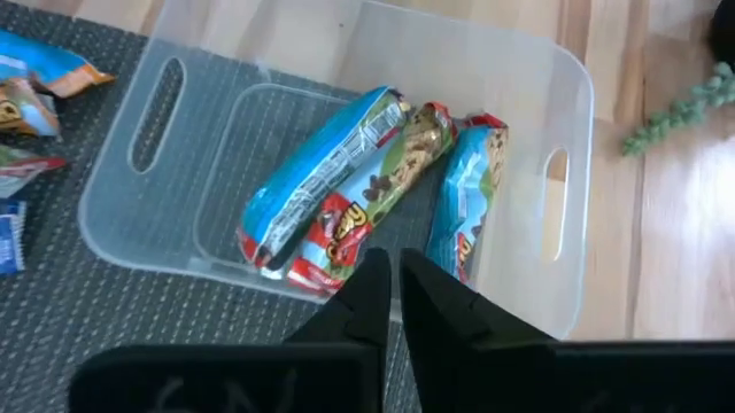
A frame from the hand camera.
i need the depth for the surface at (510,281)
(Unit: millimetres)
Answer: Around 226 mm.
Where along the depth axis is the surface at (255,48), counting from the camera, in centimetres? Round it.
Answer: Depth: 25 cm.
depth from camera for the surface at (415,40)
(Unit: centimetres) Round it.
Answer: 26 cm, roughly.
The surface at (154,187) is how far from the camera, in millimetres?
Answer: 226 mm from the camera.
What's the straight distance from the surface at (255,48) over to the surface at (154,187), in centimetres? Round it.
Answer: Around 11 cm, point to point.
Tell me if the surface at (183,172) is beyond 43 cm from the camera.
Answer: No.
